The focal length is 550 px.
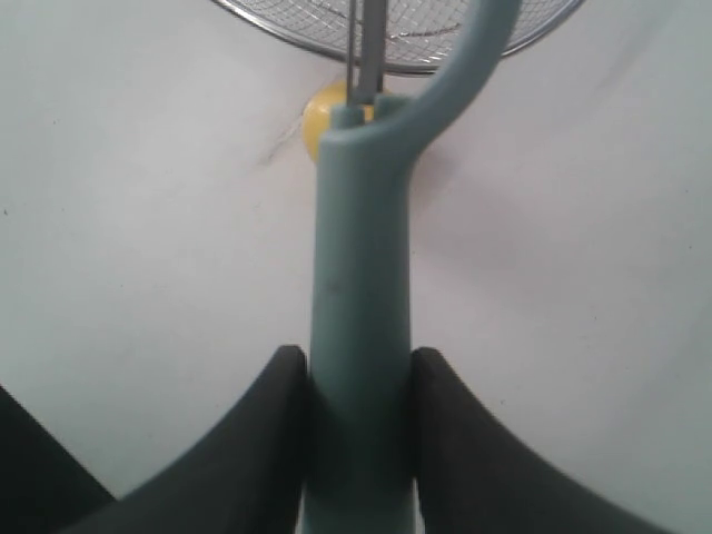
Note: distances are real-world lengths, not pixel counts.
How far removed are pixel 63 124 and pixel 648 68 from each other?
365 millimetres

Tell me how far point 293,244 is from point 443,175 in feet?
0.33

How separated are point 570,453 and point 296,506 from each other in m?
0.26

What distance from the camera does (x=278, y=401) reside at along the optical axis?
0.09 metres

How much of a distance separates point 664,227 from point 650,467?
0.439 feet

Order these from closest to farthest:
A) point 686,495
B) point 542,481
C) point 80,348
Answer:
point 542,481
point 686,495
point 80,348

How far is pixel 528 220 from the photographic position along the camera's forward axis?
0.32 meters

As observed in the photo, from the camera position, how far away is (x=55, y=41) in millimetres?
369

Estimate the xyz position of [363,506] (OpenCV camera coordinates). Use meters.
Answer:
(0.002, 0.049, 0.103)

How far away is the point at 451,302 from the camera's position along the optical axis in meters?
0.33

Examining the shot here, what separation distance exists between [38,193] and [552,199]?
32.5 centimetres

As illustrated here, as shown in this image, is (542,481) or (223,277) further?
(223,277)

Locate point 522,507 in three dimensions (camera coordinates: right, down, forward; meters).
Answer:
(0.019, 0.031, 0.064)

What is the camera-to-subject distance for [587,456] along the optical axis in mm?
310

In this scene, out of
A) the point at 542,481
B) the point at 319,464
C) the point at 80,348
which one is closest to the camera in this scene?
the point at 542,481

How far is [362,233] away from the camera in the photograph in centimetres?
10.1

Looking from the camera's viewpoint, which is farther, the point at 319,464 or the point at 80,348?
the point at 80,348

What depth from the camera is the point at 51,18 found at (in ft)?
1.22

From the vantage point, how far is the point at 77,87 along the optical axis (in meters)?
0.36

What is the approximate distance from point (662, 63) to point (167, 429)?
14.41 inches

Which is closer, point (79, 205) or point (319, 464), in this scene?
point (319, 464)

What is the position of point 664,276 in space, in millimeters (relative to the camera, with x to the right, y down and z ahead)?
(175, 19, 313)

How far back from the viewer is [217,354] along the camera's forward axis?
33.9 centimetres
